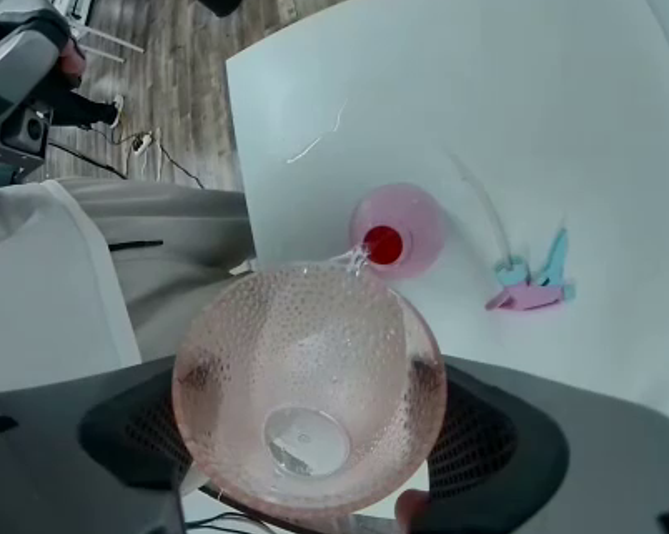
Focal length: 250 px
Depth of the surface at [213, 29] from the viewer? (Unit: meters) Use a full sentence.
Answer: The surface at [213, 29] sits 1.073m from the camera.
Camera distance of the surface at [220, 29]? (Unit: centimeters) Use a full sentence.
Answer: From the lens, the surface at [220, 29] is about 106.3cm away.
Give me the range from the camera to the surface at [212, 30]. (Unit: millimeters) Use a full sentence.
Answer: Along the camera's viewing axis, the surface at [212, 30] is 1079mm out.
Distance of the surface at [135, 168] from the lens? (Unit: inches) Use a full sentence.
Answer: The estimated depth of the surface at [135, 168] from the camera is 57.8in.
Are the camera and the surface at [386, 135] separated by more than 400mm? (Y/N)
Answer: N
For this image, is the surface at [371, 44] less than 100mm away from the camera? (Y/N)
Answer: N
